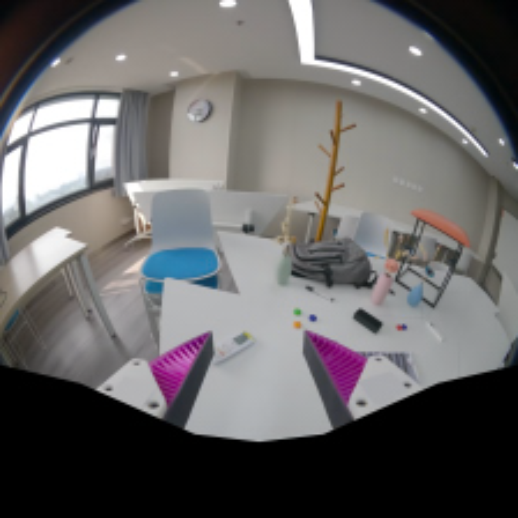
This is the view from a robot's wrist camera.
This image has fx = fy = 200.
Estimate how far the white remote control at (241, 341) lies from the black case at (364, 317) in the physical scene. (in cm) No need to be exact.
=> 49 centimetres
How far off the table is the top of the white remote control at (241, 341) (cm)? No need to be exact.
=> 2 centimetres
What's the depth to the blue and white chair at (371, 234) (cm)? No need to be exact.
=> 174 centimetres
